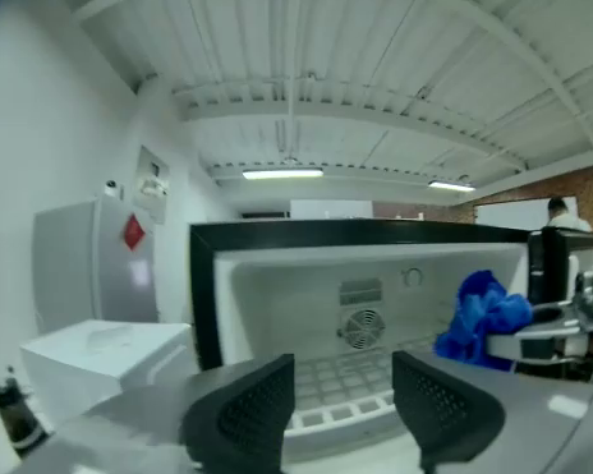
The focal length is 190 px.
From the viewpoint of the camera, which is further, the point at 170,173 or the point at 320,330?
the point at 170,173

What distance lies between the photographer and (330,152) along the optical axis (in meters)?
3.03

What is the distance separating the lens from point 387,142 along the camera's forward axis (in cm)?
253.9

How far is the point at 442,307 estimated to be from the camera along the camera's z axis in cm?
31.0

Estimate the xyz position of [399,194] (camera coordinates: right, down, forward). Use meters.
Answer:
(2.111, -0.935, 3.631)

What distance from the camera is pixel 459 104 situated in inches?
59.20

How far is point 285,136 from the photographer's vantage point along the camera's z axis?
2.66m

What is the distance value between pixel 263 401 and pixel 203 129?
307.4 cm

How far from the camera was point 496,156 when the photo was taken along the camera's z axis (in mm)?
1995

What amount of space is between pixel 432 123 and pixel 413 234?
289.0cm

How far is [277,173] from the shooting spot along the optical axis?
9.651 feet

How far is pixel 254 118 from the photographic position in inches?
81.79

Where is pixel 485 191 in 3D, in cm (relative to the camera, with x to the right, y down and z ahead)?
(386.5, -111.2, 283.2)

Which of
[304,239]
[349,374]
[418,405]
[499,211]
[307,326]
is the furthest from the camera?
[499,211]

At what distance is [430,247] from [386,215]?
404.2 cm

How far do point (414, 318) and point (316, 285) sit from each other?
23.0 centimetres

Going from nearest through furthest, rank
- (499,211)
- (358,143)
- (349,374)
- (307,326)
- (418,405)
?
(418,405) < (349,374) < (307,326) < (499,211) < (358,143)

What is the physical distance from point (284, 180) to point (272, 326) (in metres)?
3.63

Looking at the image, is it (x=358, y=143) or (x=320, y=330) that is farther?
(x=358, y=143)

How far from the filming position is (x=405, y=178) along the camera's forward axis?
3.40 meters

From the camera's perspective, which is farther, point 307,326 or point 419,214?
point 419,214

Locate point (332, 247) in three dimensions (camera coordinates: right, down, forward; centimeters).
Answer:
(2.6, 0.7, 13.9)

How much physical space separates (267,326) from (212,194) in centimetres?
370.1
